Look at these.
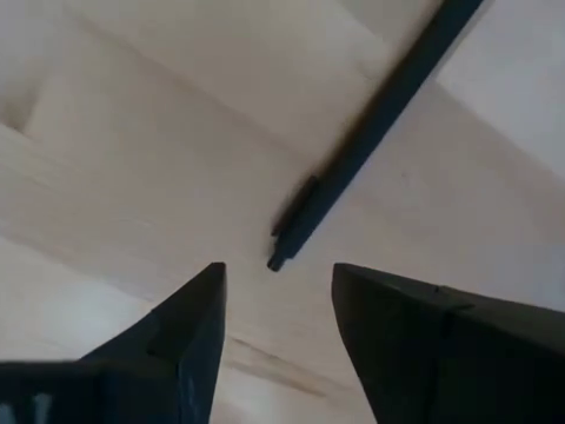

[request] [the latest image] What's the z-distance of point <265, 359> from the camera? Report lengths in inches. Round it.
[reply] Its depth is about 8 inches.
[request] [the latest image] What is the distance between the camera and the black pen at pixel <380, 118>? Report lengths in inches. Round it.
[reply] About 6 inches.
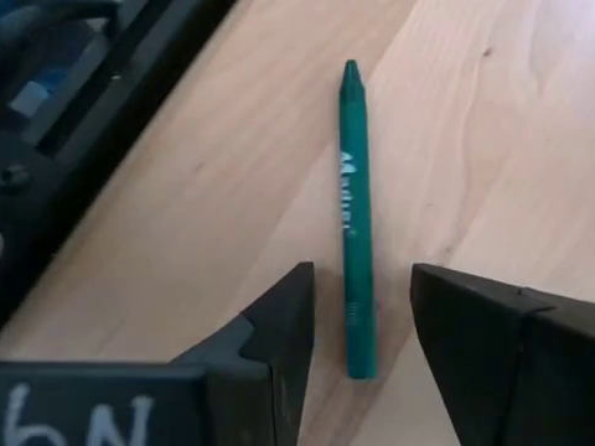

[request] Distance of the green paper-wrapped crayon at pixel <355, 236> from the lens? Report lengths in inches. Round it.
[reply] It's about 4 inches away.
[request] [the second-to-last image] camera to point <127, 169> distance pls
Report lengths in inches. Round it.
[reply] It's about 6 inches away.
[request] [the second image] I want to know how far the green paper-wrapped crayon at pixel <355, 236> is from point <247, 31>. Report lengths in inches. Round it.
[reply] Best guess: 3 inches.
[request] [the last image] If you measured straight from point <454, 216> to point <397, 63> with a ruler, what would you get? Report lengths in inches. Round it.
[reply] Straight line: 2 inches.
